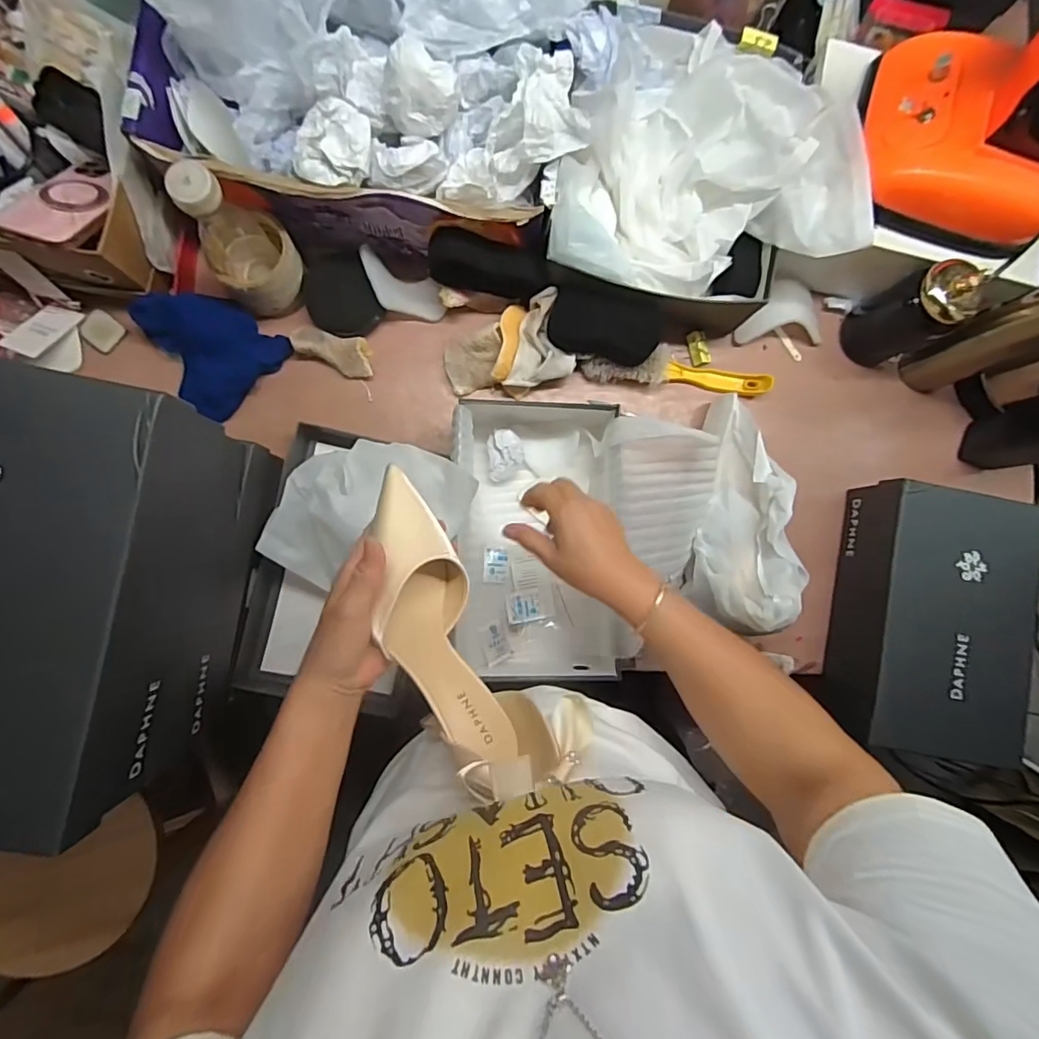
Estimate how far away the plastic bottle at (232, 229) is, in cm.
55.0
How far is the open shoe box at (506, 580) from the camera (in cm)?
61.1
